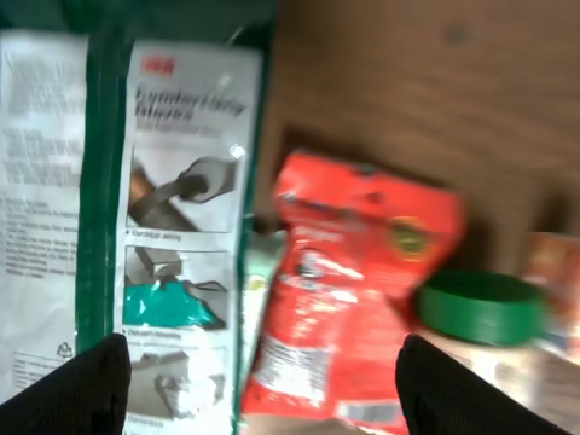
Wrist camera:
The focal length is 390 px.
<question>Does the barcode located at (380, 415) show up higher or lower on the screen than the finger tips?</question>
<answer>The barcode located at (380, 415) is lower in the shot.</answer>
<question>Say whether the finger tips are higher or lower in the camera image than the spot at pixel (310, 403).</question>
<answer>The finger tips are higher in the camera image.</answer>
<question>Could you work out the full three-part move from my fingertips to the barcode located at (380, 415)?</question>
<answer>Travel 7.2 cm right, 13.7 cm down and 8.8 cm forward.</answer>
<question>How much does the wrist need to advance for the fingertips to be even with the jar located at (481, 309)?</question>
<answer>About 9.0 cm along the axis.</answer>
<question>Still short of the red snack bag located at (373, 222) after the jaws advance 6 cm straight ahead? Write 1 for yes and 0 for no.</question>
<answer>1</answer>
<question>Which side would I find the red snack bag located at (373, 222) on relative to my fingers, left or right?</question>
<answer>Confirmed: right.</answer>
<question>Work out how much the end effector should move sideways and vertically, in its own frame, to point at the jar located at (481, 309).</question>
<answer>The sideways and vertical offset from the gripper's axis to the jar located at (481, 309) is 11.5 cm right and 5.9 cm down.</answer>
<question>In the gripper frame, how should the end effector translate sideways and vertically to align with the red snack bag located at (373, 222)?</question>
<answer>Aligning the claw with the red snack bag located at (373, 222) in the tool frame takes 6.4 cm right and 2.6 cm down.</answer>
